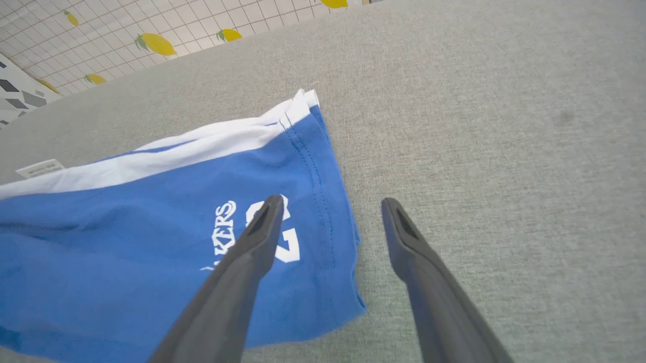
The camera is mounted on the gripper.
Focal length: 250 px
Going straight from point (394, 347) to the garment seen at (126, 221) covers 17.5 centimetres.
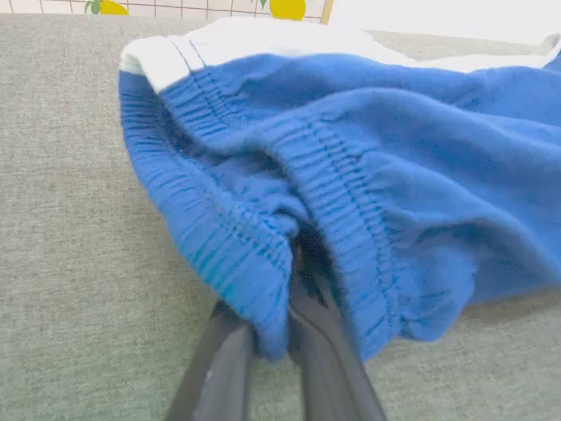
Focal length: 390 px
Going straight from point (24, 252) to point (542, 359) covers 18.6 centimetres.
